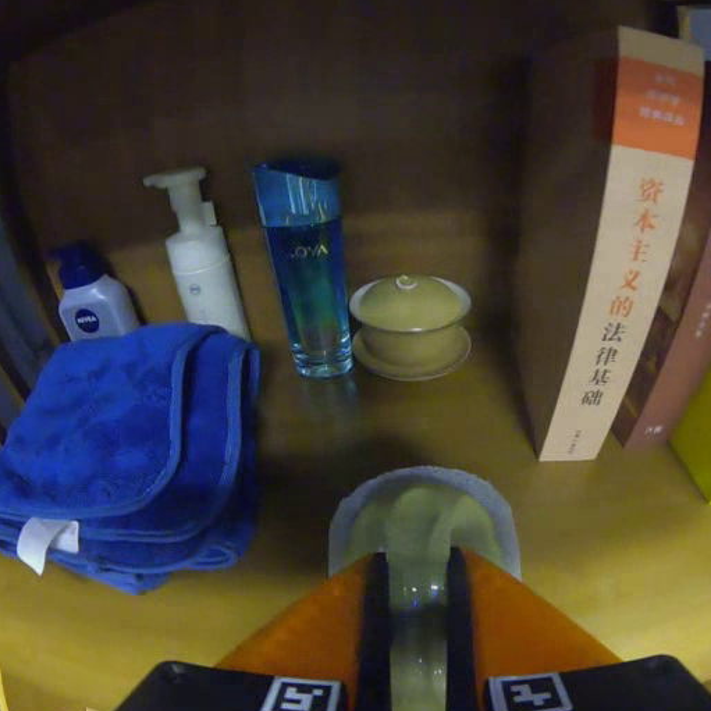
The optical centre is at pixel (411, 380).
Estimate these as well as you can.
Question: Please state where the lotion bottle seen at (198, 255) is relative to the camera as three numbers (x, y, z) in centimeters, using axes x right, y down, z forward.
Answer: (-15.4, -10.3, 29.0)

